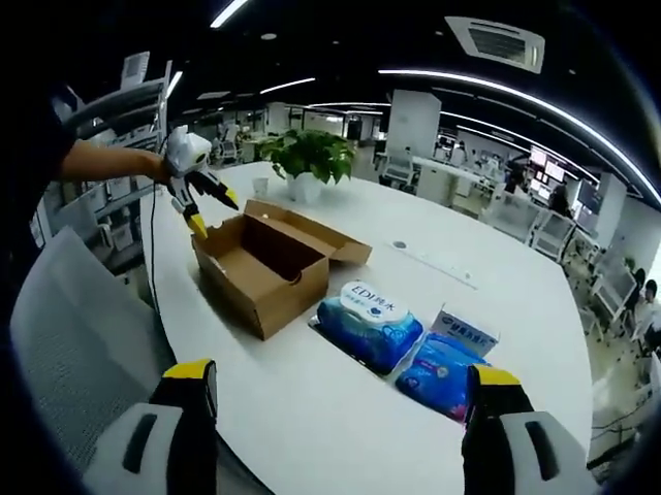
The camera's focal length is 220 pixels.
If you measured from the camera, would the spot at [310, 240] or the spot at [263, 334] be closer? Answer in a sentence. The spot at [263, 334] is nearer the lens.
Taking the spot at [322, 315] as the closer one, how much farther is the spot at [226, 266]? Roughly is fine. Answer in a sentence. The gap is 0.12 meters.
Please determine how far apart the spot at [263, 334] and the spot at [191, 197] are. Roughly is fine. Tell me briefly. 0.27 meters or so.
Distance of the spot at [261, 123] from the lens? Roughly is fine. Tell me briefly. Somewhere near 5.10 meters.
In this picture, how far from the camera is the spot at [353, 343]? Roughly is fine. Tell me briefly. About 0.31 meters from the camera.
Range to the spot at [191, 197]? Roughly is fine. Tell me briefly. Depth: 0.30 meters.
If you measured straight from the spot at [310, 240] to the spot at [353, 343] with a ruler, what would you get? Roughly is fine. Tell me briefly. Straight line: 0.32 meters.
